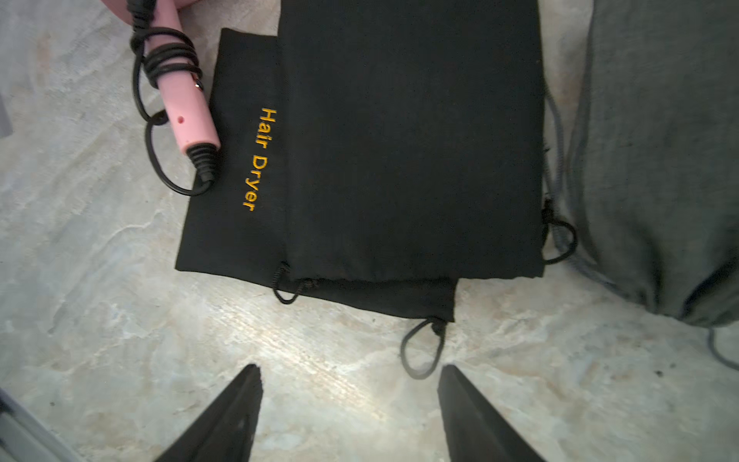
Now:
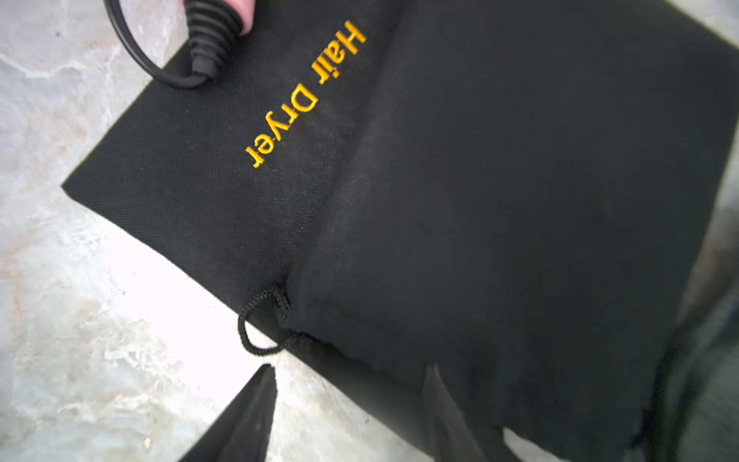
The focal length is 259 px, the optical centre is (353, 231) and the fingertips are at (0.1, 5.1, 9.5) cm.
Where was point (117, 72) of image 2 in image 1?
[175, 203]
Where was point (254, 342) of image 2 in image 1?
[285, 298]
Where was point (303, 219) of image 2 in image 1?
[283, 226]
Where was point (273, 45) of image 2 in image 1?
[234, 144]
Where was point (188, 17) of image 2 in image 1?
[191, 159]
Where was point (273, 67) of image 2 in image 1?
[239, 155]
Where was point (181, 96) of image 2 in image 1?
[205, 196]
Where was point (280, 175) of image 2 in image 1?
[265, 207]
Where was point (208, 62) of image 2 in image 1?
[208, 174]
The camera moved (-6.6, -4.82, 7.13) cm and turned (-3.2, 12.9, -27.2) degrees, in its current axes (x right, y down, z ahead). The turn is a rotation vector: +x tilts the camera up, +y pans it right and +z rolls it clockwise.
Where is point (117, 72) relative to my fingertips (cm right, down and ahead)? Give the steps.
Same point in image 1: (175, 203)
Lens distortion: small
Corrected for the turn = (175, 203) rotated by (3.2, -12.9, 27.2) degrees = (116, 70)
Shift in y = 70 - 72 = -2 px, too small to triangulate
Depth: about 12.3 cm
Right of the camera: about -11.2 cm
Down from the camera: about -7.0 cm
Offset = (right, down, depth) - fingertips = (-11.2, -7.0, 12.3) - (0.1, 5.1, 9.5) = (-11.3, -12.1, 2.8) cm
If I closed now, would that point be between the fingertips? no
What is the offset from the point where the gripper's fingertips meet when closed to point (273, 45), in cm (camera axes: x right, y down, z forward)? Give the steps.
Same point in image 1: (234, 144)
Lens distortion: small, but non-square pixels can throw off triangulation
Depth: about 12.9 cm
Right of the camera: about -4.0 cm
Down from the camera: about -8.7 cm
Offset = (right, down, depth) - fingertips = (-4.0, -8.7, 12.9) - (0.1, 5.1, 9.5) = (-4.1, -13.8, 3.4) cm
If I closed now, would that point be between the fingertips? no
